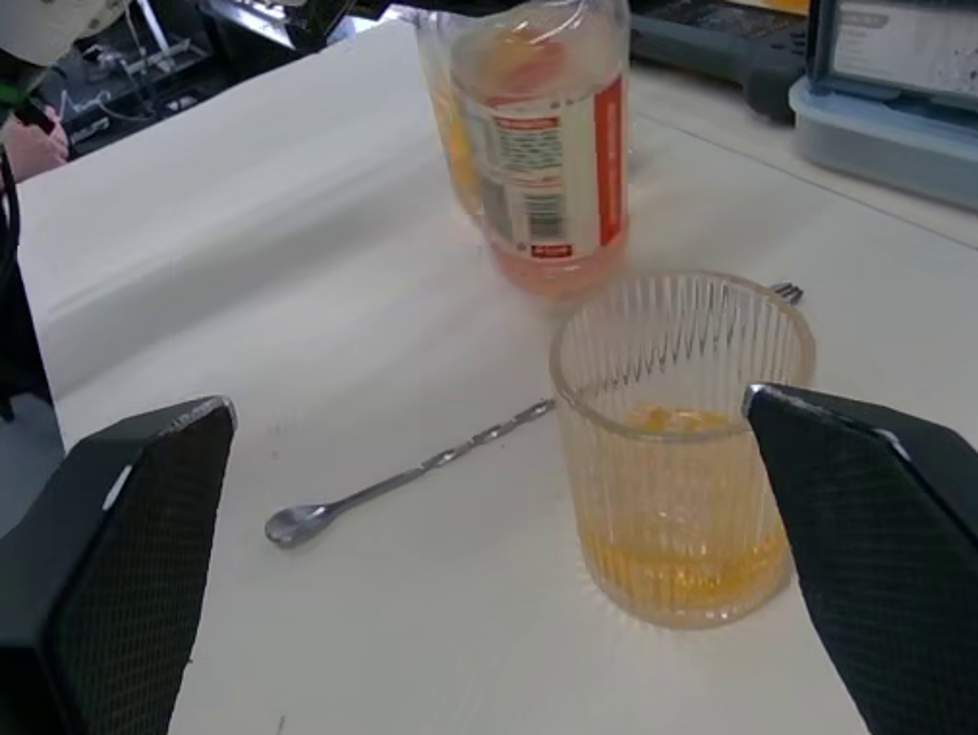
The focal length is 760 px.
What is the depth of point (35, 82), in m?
0.311
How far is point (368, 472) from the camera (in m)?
0.319
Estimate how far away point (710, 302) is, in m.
0.225
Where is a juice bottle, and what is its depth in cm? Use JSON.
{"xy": [542, 70], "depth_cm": 29.2}
